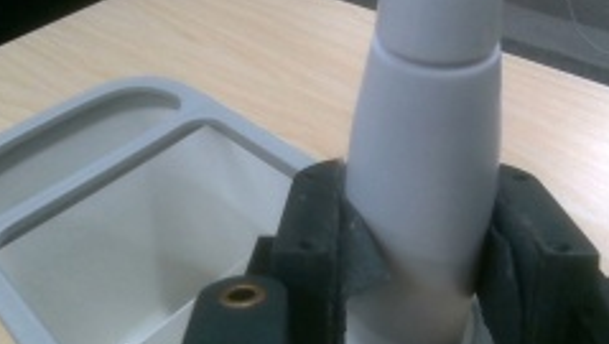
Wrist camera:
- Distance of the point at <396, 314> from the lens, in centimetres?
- Approx. 8.9 cm
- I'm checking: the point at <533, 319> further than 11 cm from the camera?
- Nope
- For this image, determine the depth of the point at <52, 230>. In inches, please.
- Approx. 6.1 in
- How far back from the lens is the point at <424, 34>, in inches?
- Approx. 2.8 in
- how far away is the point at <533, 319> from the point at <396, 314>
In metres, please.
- Approx. 0.024 m
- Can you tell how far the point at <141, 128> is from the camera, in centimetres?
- Approx. 18.8 cm
